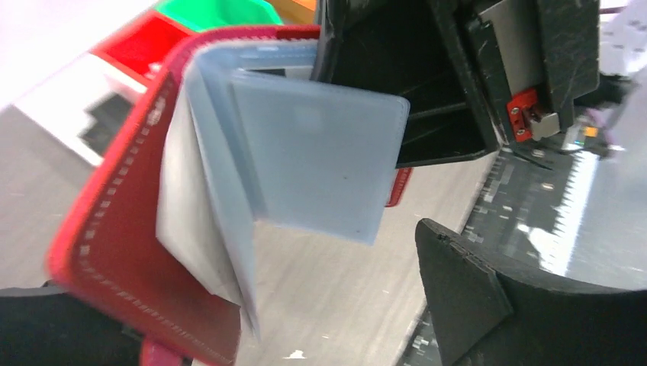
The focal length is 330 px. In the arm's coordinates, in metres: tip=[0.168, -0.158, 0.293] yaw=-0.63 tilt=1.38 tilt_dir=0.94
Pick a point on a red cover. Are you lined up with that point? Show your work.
Red cover: at (111, 263)
Spot straight below the gripper: (317, 229)
Error right in the picture ≈ -0.044 m
Error up in the picture ≈ -0.037 m
Picture right, in the arm's axes = (cos(yaw), sin(yaw)) = (cos(-0.63), sin(-0.63)) = (0.808, -0.589)
Picture up, in the arm's axes = (-sin(yaw), cos(yaw)) = (0.589, 0.808)
Move = error right × picture right + error up × picture up = -0.044 × (0.808, -0.589) + (-0.037) × (0.589, 0.808) = (-0.057, -0.004) m
Target = tip + move = (0.168, -0.158) + (-0.057, -0.004) = (0.111, -0.162) m
Length of the move = √((-0.057)² + (-0.004)²) = 0.057 m
Lined up (within 0.02 m)? 0.057 ≥ 0.02, so no
